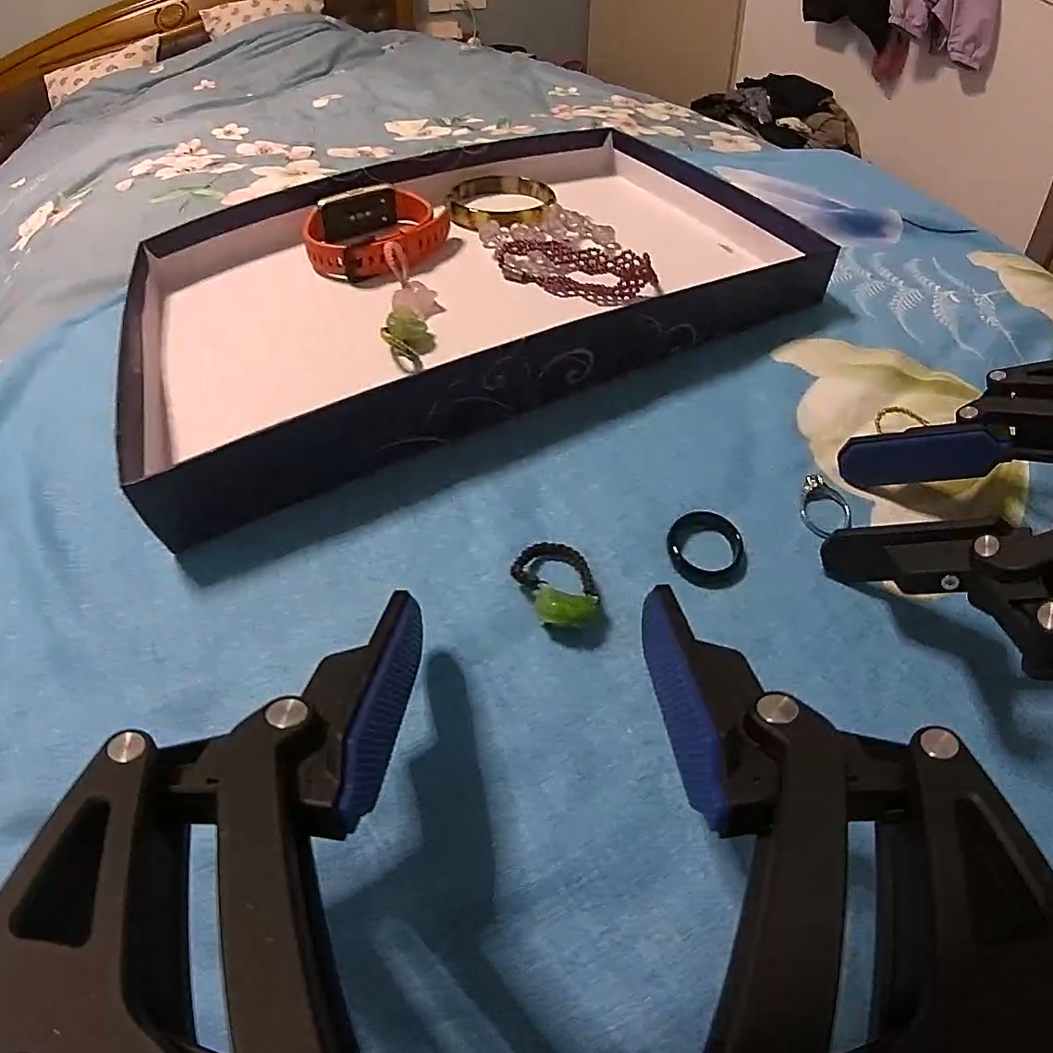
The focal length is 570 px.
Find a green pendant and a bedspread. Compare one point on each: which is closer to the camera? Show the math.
Green pendant: at (558, 609), depth ≈ 13.3 cm
Bedspread: at (532, 893), depth ≈ 9.4 cm
Depths: 9.4 < 13.3
Closer to the camera: bedspread
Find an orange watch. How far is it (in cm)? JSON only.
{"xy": [348, 229], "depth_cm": 26.9}
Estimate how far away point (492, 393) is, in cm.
17.4
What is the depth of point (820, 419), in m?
0.19
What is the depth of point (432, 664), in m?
0.13
